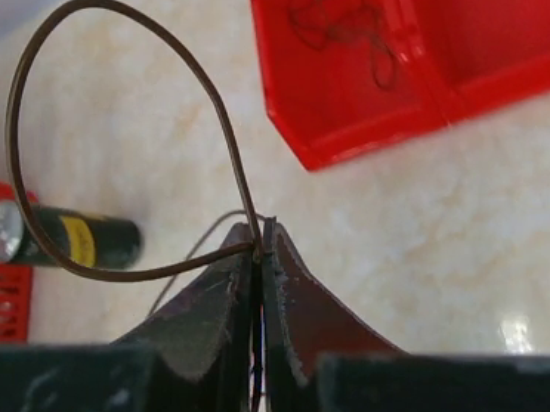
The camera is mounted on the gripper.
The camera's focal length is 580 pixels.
I'd like the distance from the camera to the spot at pixel column 414, row 163. (in cm)
45.6
I'd like the distance from the camera to the spot at pixel column 498, row 155. (in cm)
42.1
I'd like the distance from the camera to the spot at pixel column 331, row 155. (in cm)
46.0
I'd like the distance from the camera to the spot at pixel column 475, row 160. (in cm)
43.0
I'd like the distance from the camera to the spot at pixel column 39, row 11. (in cm)
79.8
I'd like the distance from the camera to the spot at pixel column 238, row 139. (in cm)
55.9
